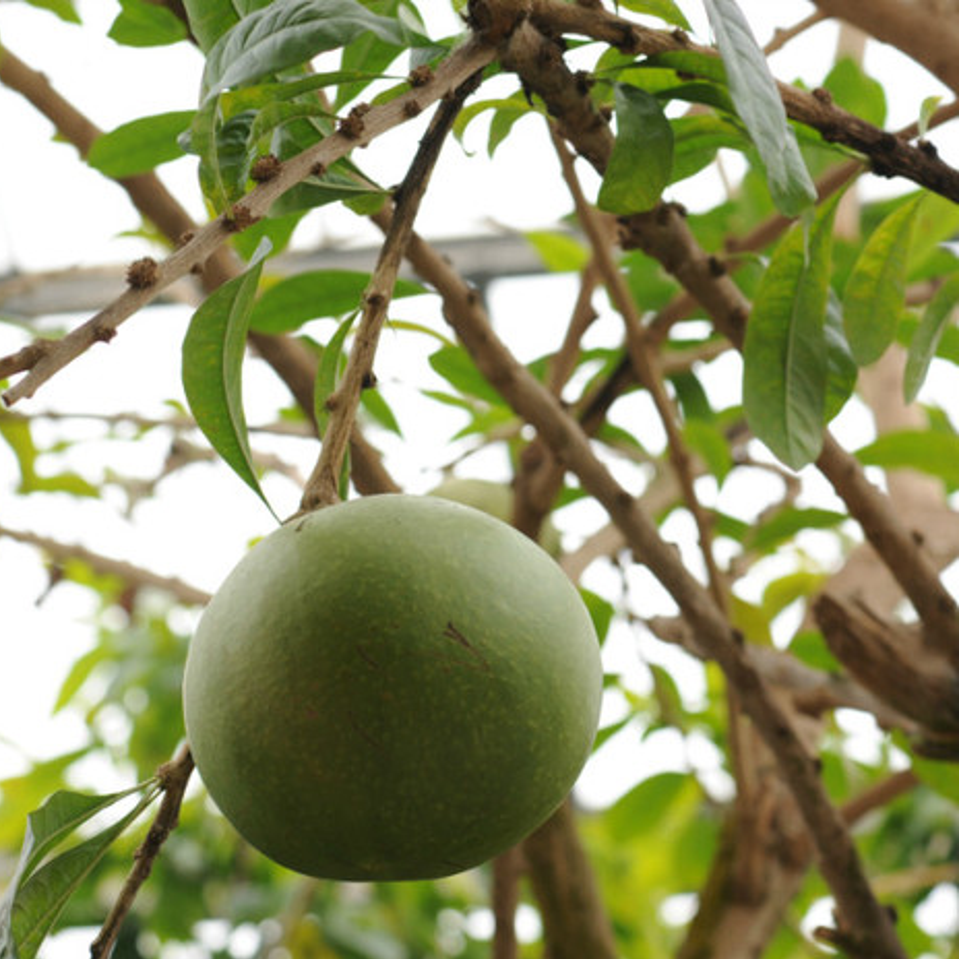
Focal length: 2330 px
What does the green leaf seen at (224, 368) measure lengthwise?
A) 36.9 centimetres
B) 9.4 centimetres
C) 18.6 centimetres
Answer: B)
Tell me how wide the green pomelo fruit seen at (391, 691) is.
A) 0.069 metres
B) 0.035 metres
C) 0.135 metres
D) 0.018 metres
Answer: C)
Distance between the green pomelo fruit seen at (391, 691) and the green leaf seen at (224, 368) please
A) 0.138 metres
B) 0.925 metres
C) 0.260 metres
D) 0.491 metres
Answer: A)
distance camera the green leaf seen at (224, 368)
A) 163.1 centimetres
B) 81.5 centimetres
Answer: B)
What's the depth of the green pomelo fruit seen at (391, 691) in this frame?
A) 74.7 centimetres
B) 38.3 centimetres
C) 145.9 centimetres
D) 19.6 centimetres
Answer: A)
